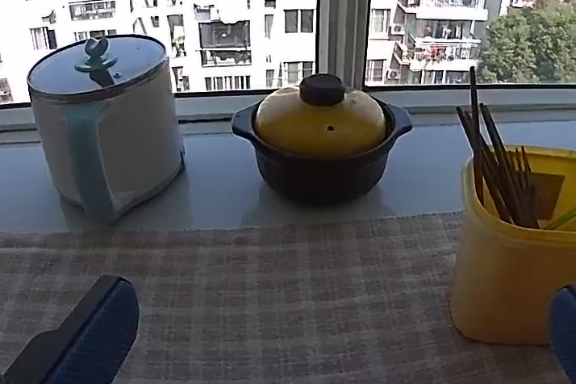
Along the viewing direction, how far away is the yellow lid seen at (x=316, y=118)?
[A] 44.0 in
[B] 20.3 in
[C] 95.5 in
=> [B] 20.3 in
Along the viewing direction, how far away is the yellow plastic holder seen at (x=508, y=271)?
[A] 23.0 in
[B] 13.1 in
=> [B] 13.1 in
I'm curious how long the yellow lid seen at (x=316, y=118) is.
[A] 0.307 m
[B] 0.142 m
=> [B] 0.142 m
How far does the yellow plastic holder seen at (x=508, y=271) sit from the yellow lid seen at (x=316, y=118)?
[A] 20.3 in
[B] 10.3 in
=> [B] 10.3 in
